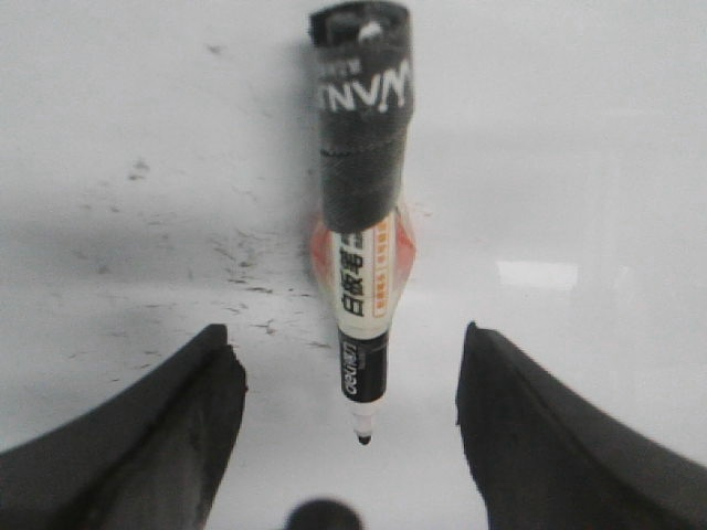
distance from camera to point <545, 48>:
4.9 inches
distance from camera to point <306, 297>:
6.9 inches
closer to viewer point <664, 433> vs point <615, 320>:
Point <615, 320>
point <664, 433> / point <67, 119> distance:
9.2 inches
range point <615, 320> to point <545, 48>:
3.9 inches
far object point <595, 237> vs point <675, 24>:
Point <595, 237>
